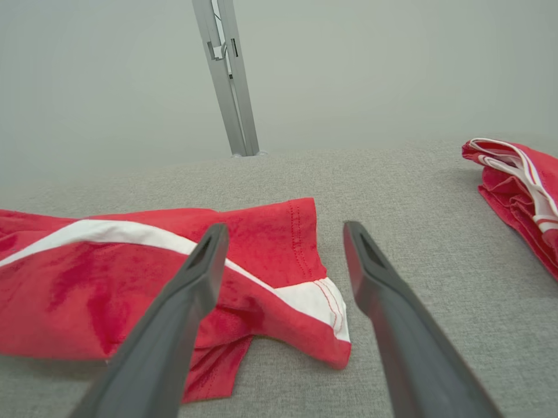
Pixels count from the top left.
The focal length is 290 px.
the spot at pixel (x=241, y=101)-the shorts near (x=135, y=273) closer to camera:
The shorts near (x=135, y=273).
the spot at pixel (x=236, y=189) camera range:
34.8 cm.
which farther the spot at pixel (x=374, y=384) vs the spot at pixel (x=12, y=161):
The spot at pixel (x=12, y=161).
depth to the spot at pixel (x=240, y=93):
66.8 cm.
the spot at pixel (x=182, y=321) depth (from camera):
6.9 cm.
